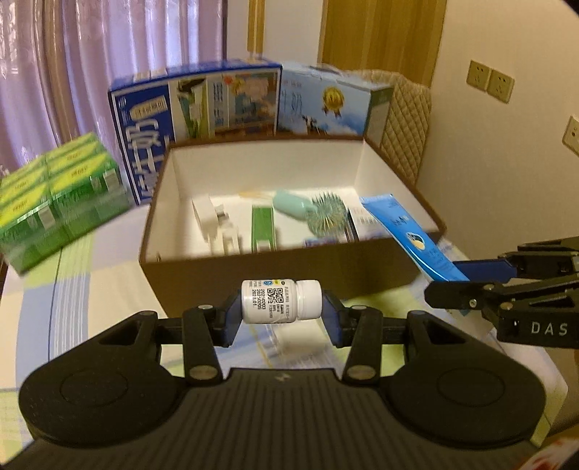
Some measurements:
What is the distance between the camera and point 467,69 in m?
0.617 m.
what is distance of point 228,261 to the camera
Report lengths in m.
0.240 m.
Which object lies further away from the lens, point 299,21 or point 100,328?
Point 299,21.
Does point 412,240 or point 78,158 sit farther from the camera?
Point 78,158.
i need the depth for point 162,36
Report lengths in m.
0.905 m.
How distant is point 162,36 from point 299,21 in m?
0.752 m.
How distant is point 467,69 from point 412,240 in m?
0.863 m.
